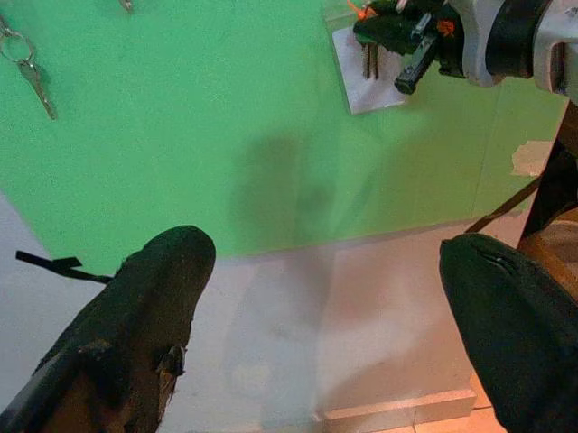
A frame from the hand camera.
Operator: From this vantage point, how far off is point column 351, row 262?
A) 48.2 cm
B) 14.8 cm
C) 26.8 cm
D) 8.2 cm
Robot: A
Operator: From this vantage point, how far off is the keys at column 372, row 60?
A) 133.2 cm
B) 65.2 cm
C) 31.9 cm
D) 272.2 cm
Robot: C
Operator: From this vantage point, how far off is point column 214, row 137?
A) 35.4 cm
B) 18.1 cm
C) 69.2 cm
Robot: A
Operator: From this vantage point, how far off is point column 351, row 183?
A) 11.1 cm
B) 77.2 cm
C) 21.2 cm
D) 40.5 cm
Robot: D
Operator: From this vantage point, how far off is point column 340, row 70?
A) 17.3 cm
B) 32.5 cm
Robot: B
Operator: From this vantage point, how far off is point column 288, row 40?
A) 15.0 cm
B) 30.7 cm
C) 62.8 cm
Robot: B
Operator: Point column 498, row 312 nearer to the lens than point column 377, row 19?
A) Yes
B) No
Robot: A
